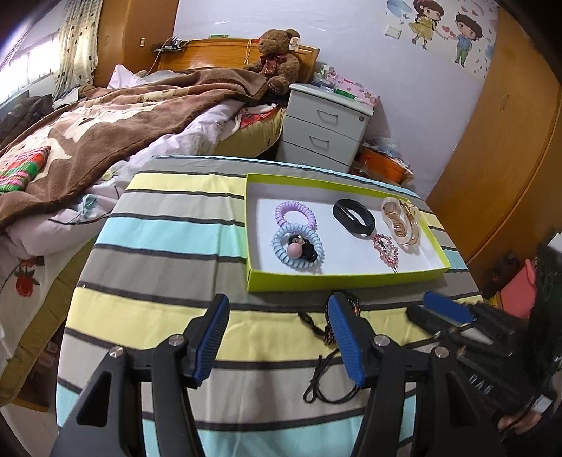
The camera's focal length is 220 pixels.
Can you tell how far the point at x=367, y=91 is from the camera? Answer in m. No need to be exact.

0.92 m

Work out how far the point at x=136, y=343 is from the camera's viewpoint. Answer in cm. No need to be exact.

13 cm

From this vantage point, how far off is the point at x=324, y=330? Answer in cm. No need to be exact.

18 cm

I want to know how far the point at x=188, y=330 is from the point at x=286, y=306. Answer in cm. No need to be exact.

12 cm

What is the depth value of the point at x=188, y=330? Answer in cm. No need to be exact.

8 cm

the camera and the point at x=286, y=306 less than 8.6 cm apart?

no

